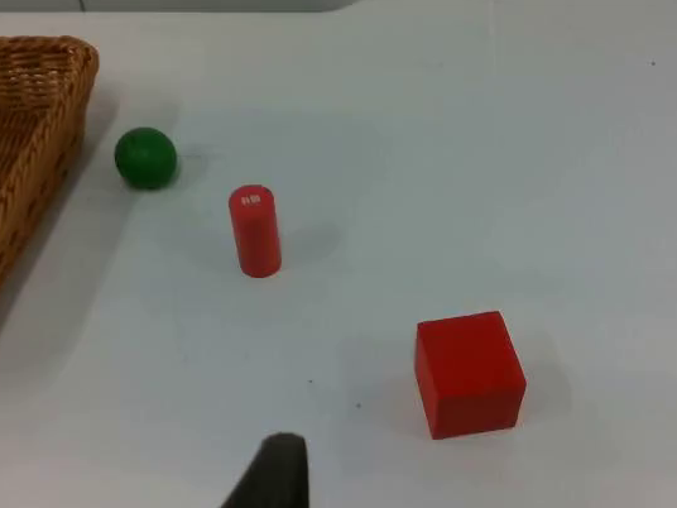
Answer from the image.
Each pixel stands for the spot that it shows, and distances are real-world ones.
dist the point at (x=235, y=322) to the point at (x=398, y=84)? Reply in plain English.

27.4 centimeters or so.

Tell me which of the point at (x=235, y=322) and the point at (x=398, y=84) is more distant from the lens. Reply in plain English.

The point at (x=398, y=84) is more distant.

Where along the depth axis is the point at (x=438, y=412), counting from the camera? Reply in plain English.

Roughly 40.3 centimeters.

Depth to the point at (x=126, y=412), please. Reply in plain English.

About 45.2 centimeters.

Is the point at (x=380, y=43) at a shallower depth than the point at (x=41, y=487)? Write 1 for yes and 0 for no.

0

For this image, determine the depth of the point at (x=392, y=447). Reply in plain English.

Its depth is about 42.7 centimeters.

